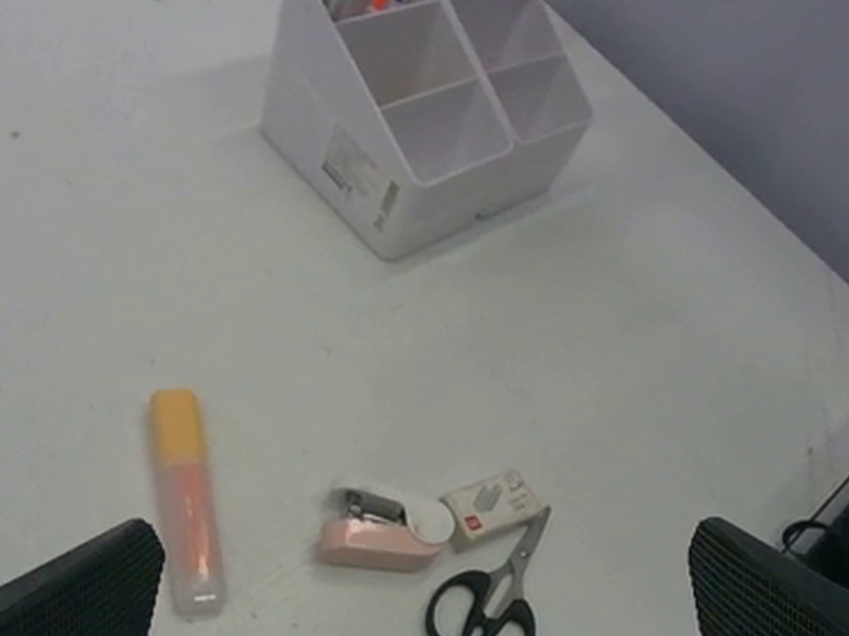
Is the scissors still farther away than 11 cm along the line the tool tip is pointing? yes
Does the scissors lie left or right of the jaws? Answer in a sentence. To reach the scissors, the hand has to go right.
Identify whether the orange highlighter is left or right of the gripper in the image. Answer in a sentence. The orange highlighter lies to the gripper's left.
